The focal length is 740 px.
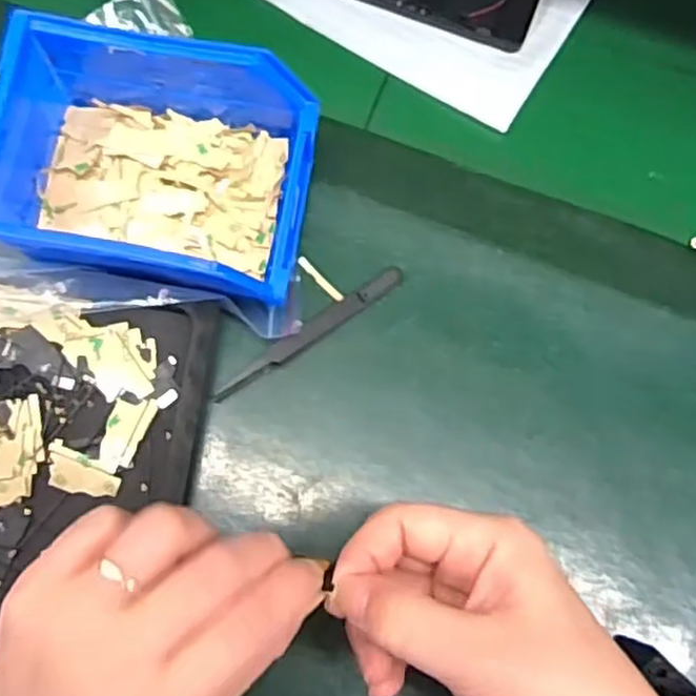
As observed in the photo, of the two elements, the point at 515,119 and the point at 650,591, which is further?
the point at 515,119

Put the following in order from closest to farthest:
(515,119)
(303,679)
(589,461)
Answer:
1. (303,679)
2. (589,461)
3. (515,119)

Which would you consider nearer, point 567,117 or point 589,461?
point 589,461

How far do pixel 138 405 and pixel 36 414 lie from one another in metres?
0.048

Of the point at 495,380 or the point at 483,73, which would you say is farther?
the point at 483,73

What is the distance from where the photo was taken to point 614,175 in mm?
429

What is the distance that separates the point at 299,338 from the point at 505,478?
0.402ft

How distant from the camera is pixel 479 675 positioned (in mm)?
233

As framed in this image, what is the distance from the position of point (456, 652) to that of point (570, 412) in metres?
0.175

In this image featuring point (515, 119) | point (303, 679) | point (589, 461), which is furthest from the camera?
point (515, 119)

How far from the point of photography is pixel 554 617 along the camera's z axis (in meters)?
0.240

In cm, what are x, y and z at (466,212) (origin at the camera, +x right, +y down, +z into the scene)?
(6.3, -7.2, 39.5)

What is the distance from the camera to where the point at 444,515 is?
26.1 cm

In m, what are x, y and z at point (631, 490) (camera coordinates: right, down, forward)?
(0.140, 0.070, 0.374)

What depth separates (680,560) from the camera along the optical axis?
14.43 inches

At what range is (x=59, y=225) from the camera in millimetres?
361

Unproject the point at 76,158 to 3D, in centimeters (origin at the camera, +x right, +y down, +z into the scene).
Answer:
(-13.9, -9.7, 36.9)

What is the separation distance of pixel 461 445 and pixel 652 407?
0.100 meters

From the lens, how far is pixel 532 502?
0.365m

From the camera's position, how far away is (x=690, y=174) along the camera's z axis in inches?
17.15

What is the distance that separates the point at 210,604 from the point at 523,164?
30.4 cm

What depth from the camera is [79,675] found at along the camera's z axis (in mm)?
208
